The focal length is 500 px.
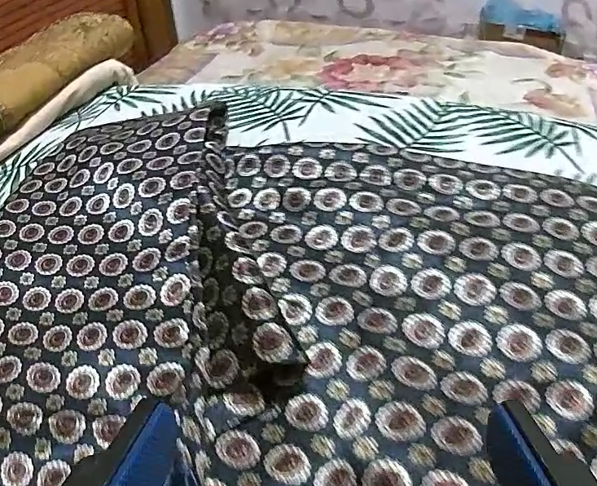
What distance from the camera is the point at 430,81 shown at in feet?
3.655

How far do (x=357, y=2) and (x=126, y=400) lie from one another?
6.793ft

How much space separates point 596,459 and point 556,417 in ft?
0.080

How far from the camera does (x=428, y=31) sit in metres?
1.908

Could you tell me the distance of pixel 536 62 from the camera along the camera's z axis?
1.215 metres

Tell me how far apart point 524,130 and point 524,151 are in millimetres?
30

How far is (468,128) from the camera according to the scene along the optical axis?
1.186ft

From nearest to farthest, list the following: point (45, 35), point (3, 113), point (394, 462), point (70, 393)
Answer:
point (394, 462) → point (70, 393) → point (3, 113) → point (45, 35)

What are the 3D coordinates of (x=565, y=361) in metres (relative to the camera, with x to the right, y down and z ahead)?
(0.113, 0.049, 0.189)

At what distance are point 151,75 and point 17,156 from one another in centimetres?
87.9

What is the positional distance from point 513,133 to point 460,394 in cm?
23.9

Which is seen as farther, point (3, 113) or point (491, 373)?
point (3, 113)

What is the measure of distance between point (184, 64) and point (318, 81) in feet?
1.266

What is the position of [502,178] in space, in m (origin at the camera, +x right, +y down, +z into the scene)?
(0.127, -0.042, 0.299)

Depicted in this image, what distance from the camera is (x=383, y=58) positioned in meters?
1.263

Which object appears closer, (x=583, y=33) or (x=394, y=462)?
(x=394, y=462)

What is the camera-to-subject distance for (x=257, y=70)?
48.50 inches

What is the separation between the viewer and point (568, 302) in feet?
0.702

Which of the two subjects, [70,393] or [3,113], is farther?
[3,113]

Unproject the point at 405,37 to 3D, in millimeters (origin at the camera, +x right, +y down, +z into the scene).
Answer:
(306, -613, 1396)

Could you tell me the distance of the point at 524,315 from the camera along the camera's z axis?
0.212 m

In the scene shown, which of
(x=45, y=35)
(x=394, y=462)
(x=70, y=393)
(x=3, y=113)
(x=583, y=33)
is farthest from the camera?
(x=583, y=33)

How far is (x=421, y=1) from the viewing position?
1.843m
